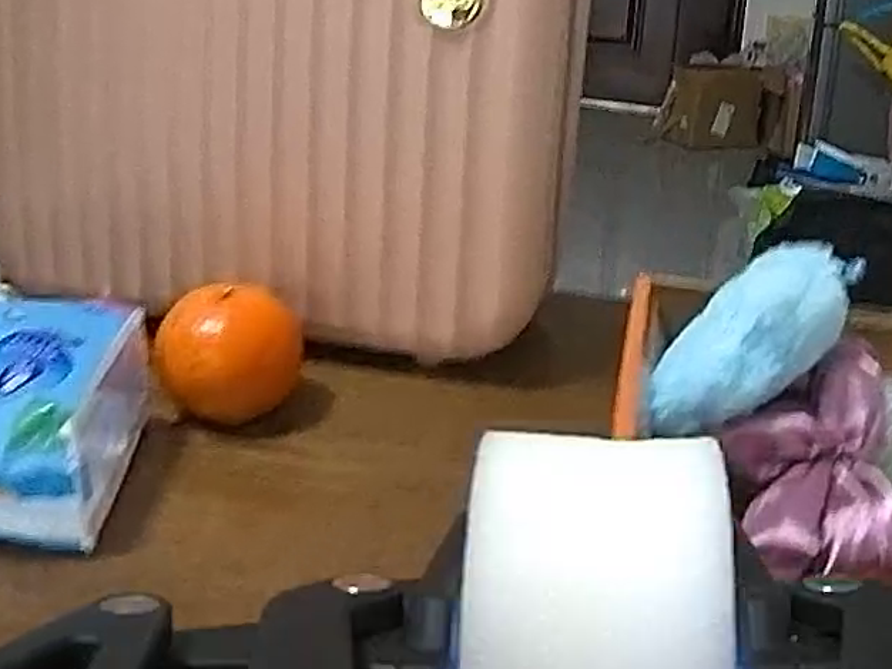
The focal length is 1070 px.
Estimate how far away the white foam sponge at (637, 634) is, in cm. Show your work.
Physical size ≈ 2.9 cm
Endpoints: (456, 627), (736, 639)
Size in the image = √((736 - 456)² + (639 - 627)²) = 280 px
Depth = focal length · physical size / size in the image = 1070 · 2.9 / 280 = 11.1 cm
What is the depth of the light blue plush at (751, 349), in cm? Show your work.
Physical size ≈ 4.1 cm
Endpoints: (709, 297), (784, 390)
Size in the image = √((784 - 709)² + (390 - 297)²) = 119 px
Depth = focal length · physical size / size in the image = 1070 · 4.1 / 119 = 36.9 cm
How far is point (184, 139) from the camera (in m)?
0.466
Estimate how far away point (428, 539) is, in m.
0.377
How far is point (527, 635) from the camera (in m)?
0.105
